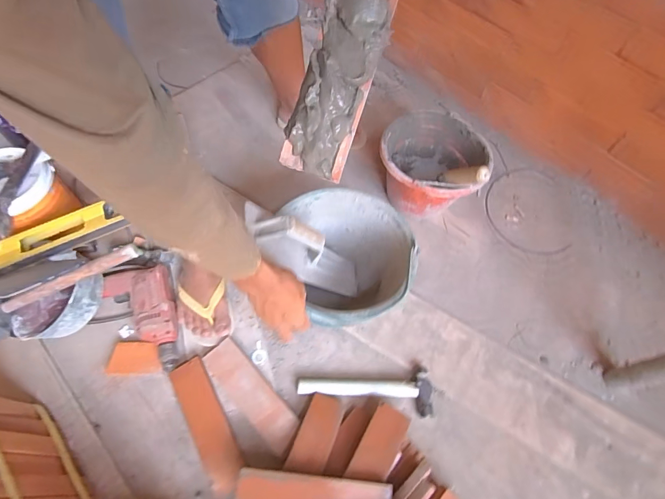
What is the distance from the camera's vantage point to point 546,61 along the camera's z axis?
860 millimetres

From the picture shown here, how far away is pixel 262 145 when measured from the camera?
107.3cm

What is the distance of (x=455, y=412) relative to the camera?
0.709 meters

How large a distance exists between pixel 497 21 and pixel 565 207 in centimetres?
48.6

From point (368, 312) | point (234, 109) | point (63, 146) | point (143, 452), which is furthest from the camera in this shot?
point (234, 109)

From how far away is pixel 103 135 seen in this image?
242mm

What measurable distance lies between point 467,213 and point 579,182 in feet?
1.028

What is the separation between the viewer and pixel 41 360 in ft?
2.346

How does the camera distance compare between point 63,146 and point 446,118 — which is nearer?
point 63,146

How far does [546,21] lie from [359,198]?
1.909 feet

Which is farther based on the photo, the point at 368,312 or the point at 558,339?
the point at 558,339

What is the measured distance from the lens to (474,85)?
1.023 m

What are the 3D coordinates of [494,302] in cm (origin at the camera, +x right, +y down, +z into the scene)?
(35.4, 11.7, 81.6)

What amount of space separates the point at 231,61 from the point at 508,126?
32.25 inches

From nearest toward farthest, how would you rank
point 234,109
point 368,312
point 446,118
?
point 368,312, point 446,118, point 234,109

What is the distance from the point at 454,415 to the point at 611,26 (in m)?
0.818

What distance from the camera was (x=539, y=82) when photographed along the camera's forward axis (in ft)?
2.931

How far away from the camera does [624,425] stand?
0.700 meters

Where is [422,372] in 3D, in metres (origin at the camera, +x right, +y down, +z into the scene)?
(0.173, 0.236, 0.721)

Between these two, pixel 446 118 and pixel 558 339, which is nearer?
pixel 558 339

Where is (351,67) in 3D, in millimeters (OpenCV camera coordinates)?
(16, -159, 327)

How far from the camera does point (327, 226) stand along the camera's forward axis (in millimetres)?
802

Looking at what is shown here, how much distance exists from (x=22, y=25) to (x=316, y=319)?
0.470 metres
